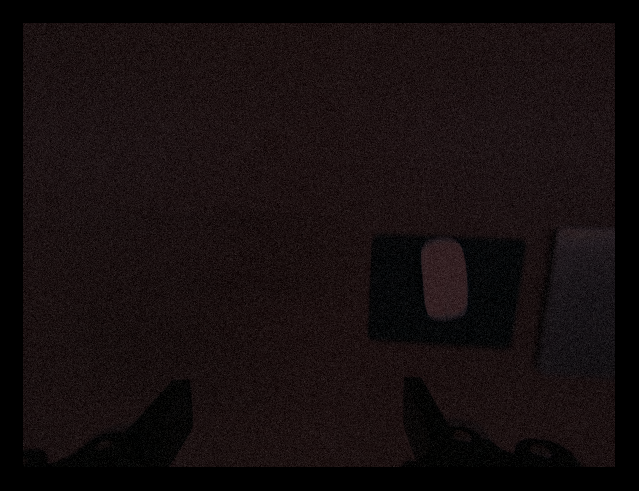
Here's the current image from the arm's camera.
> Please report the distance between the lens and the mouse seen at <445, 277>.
It's 48.9 cm away.
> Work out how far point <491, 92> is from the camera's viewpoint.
Close to 44.4 cm.
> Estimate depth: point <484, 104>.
Somewhere near 44.8 cm.
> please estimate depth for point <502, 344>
About 51.9 cm from the camera.
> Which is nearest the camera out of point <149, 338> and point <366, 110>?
Pretty sure it's point <366, 110>.
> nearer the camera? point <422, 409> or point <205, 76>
Looks like point <422, 409>.
